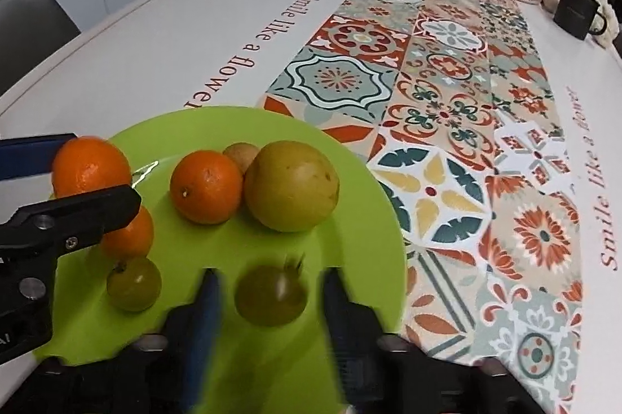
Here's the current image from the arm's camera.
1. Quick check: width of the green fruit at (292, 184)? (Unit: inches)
Looks like 1.9 inches.
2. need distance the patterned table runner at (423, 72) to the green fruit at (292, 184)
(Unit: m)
roughly 0.227 meters
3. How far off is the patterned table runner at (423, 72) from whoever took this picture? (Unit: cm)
I'd estimate 30.7 centimeters.
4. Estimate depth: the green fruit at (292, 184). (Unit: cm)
The depth is 16.8 centimeters.
